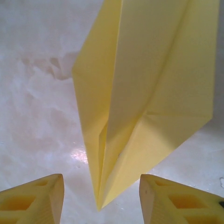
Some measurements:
### how far ahead along the gripper direction is the paper plane near <147, 84>
[metres] Just the number.
0.035

### You're trying to reach the paper plane near <147, 84>. Move left or right?
right

